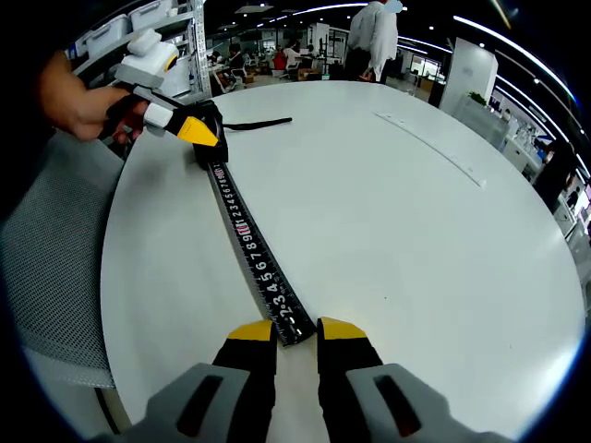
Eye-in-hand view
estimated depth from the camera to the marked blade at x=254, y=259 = 14 cm
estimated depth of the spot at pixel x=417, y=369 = 10 cm
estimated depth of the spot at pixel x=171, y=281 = 14 cm
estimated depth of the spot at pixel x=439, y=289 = 14 cm
